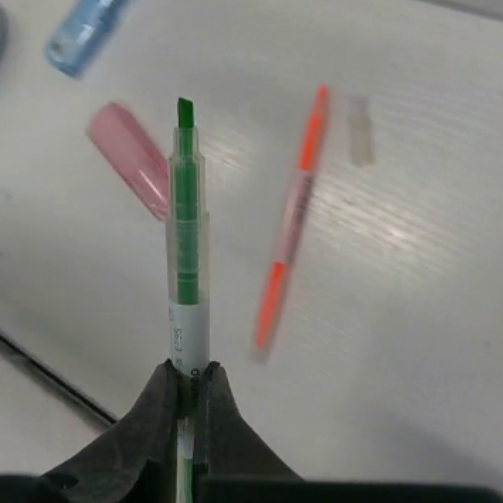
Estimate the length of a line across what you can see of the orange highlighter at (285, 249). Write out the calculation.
Physical span ≈ 13.8 cm
Edges: (260, 348), (327, 87)
Span in the image = √((327 - 260)² + (348 - 87)²) = 269 px
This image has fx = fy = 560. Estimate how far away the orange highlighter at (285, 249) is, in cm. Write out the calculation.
Distance from the camera = focal length · physical span / span in the image = 560 · 13.8 / 269 = 28.7 cm
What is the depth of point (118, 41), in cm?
34.1
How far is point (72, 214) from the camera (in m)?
0.353
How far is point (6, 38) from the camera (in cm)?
38.4
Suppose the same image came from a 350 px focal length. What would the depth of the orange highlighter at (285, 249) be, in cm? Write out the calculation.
Distance from the camera = focal length · physical span / span in the image = 350 · 13.8 / 269 = 18.0 cm
